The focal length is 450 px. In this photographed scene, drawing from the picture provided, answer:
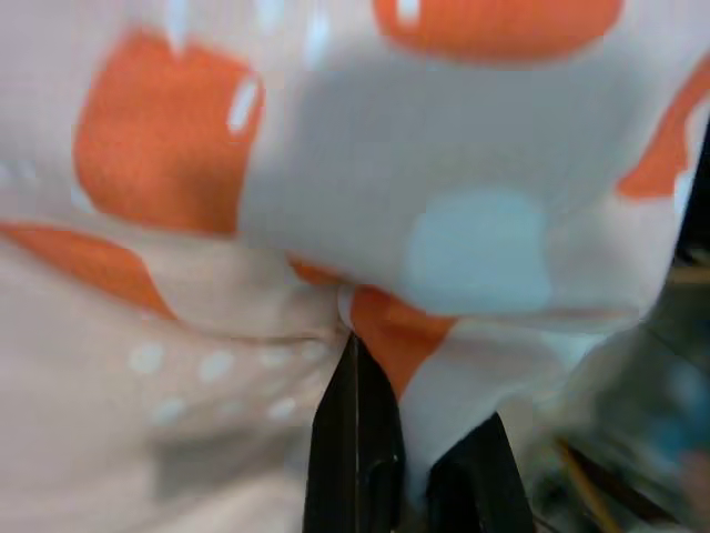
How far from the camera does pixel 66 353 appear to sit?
85 millimetres

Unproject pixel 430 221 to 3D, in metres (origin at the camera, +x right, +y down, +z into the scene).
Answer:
(0.011, -0.005, 0.063)

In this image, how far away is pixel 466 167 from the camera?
62mm

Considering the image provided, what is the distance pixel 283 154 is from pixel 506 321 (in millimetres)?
41

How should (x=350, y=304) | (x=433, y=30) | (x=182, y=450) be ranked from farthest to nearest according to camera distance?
(x=182, y=450), (x=350, y=304), (x=433, y=30)

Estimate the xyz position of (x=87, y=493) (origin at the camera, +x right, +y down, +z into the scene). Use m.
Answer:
(-0.060, 0.052, 0.101)

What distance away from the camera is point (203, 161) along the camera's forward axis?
62mm

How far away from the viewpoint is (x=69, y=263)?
0.251 ft

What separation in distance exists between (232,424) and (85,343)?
1.50 inches

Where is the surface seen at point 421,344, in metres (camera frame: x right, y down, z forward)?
(0.010, 0.013, 0.070)

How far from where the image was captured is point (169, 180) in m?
0.062

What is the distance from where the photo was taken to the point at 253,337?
0.095m

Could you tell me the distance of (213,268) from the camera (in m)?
0.079

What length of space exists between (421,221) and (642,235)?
36mm

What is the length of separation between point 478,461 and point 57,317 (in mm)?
76

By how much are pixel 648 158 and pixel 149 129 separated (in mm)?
74

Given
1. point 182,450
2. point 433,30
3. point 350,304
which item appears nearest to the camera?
point 433,30

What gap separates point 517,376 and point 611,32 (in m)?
0.050

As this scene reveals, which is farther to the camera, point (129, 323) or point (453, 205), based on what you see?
point (129, 323)

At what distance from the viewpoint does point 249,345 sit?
3.82 inches

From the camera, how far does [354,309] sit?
78 millimetres
